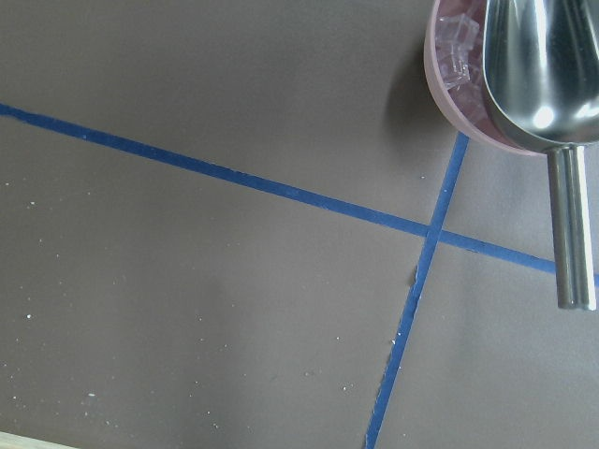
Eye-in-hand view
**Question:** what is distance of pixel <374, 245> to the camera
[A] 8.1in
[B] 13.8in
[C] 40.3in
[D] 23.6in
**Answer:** [B] 13.8in

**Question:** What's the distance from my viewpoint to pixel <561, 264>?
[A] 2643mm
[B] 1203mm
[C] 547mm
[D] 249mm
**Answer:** [D] 249mm

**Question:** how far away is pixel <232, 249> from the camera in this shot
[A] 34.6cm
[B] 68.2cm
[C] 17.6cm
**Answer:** [A] 34.6cm

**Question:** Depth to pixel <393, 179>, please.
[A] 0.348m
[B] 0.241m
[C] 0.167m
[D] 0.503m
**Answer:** [A] 0.348m

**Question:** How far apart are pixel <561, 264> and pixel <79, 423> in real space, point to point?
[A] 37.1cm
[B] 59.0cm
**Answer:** [A] 37.1cm

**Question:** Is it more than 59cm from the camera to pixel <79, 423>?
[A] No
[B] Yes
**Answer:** [A] No

